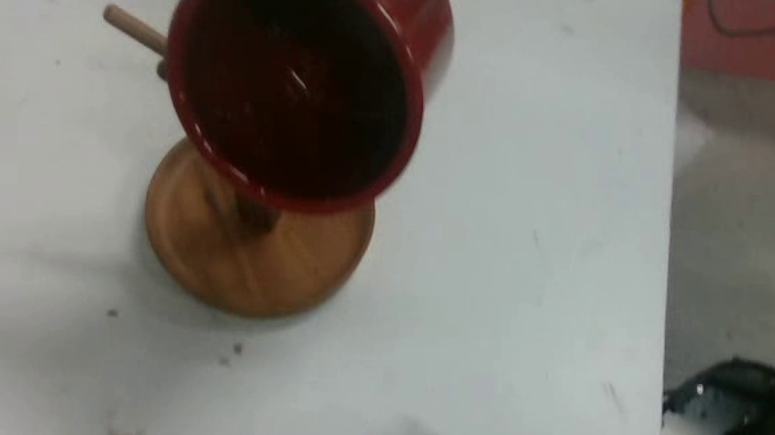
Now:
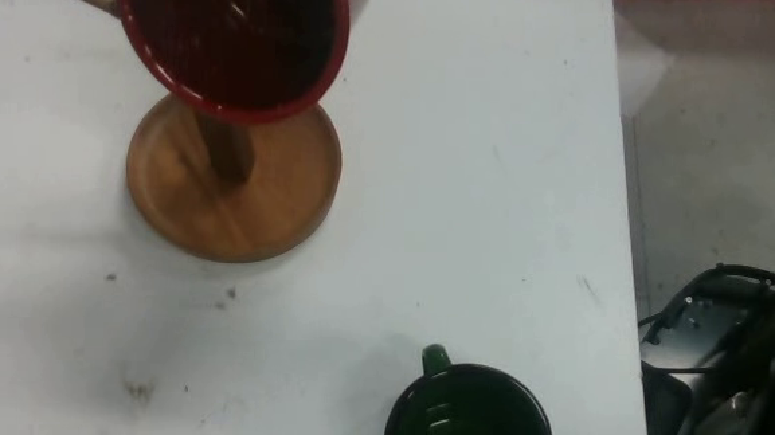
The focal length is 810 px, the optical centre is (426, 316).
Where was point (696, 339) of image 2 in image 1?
[701, 428]
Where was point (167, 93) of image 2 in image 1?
hidden
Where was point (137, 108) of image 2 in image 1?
[168, 134]
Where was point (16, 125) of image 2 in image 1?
[37, 134]
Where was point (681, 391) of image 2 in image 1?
out of view
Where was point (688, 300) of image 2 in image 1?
[699, 387]
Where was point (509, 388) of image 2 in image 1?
out of view
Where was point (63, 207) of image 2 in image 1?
[74, 230]
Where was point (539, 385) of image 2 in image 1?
out of view
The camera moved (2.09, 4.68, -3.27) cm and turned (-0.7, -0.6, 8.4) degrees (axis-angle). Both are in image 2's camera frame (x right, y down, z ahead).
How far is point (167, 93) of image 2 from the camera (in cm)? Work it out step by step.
Match in image 1: hidden, so can't triangulate
Estimated depth ~ 60.9 cm
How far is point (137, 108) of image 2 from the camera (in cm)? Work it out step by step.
Match in image 1: (168, 134)
Lens distortion: small
Corrected for the turn = (168, 134) rotated by (0.7, 0.6, -8.4) degrees = (152, 163)
Parallax in y = 163 - 108 = 55 px
Pixels from centre = 163 - 316 = -153 px
Depth = (focal length * move down - pixels from centre * move ahead) / parallax = (810 * 4.68 - (-153) * (-3.27)) / 55 = (3790.8 - 500.31) / 55 = 3290.49 / 55 = 59.8 cm
